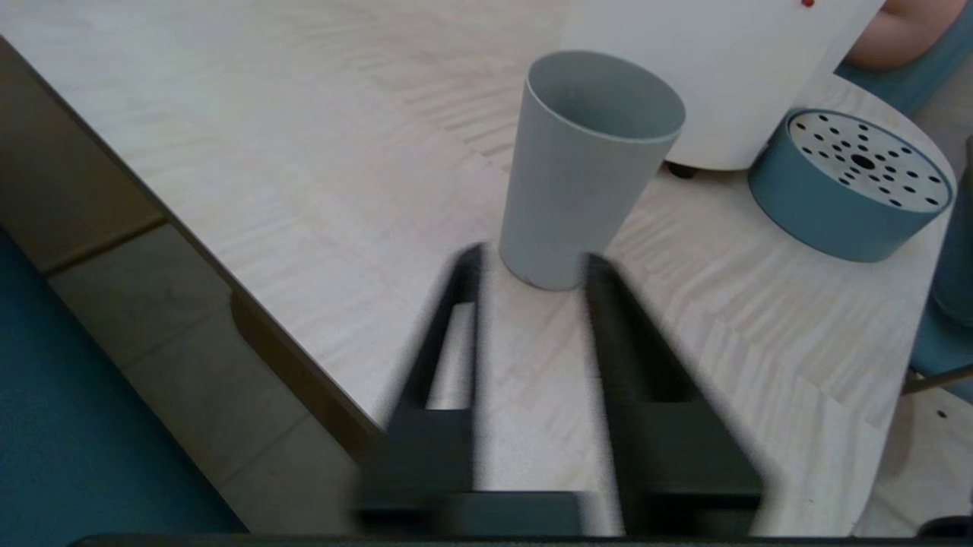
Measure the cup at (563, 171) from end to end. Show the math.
Real size ≈ 13.4 cm
Edge pixels: (508, 267), (627, 61)
Size in pixels = √((627 − 508)² + (267 − 61)²) = 238 px
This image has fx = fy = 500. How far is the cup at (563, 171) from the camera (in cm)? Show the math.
Depth = focal length × real size / size in pixels = 500 × 13.4 / 238 = 28.2 cm
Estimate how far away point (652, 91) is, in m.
0.261
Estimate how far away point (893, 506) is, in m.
1.039
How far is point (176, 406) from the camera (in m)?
1.024
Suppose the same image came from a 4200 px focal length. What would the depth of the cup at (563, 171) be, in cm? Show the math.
Depth = focal length × real size / size in pixels = 4200 × 13.4 / 238 = 236.5 cm
